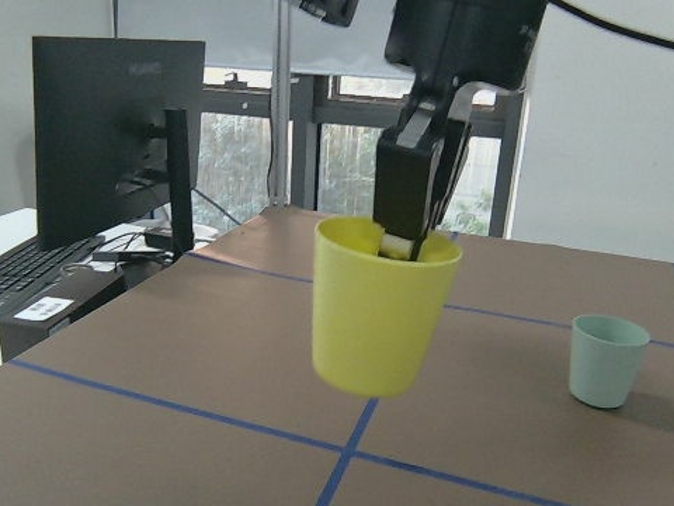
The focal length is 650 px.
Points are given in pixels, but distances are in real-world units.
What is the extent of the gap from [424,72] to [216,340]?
552 millimetres

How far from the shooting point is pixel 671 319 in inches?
38.24

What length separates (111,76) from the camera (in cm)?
101.8

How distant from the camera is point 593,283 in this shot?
3.589 ft

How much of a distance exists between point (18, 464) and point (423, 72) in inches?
18.70

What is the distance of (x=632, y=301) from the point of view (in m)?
1.032

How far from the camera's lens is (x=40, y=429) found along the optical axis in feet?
1.961

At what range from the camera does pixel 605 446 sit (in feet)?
2.143

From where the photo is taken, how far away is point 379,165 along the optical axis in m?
0.308

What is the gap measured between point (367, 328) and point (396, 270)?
3.8 centimetres

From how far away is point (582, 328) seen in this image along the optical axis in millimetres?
747

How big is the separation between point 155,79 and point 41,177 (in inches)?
12.29

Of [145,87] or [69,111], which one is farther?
[145,87]

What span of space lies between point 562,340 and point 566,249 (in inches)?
16.62

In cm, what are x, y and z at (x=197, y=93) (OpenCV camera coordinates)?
(-27.6, -31.5, 127.8)

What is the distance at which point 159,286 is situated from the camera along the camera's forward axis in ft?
3.095

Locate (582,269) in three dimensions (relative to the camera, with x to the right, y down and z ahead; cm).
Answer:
(42.5, 2.8, 115.9)

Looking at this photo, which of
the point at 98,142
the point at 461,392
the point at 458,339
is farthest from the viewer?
the point at 98,142

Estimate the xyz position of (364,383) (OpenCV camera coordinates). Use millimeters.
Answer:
(15, 74, 372)

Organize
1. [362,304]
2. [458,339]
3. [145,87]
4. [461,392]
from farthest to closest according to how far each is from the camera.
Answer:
[145,87] → [458,339] → [461,392] → [362,304]

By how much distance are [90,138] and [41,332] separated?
0.316 m

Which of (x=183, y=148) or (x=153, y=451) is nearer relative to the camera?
(x=153, y=451)

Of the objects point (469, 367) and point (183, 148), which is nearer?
point (469, 367)
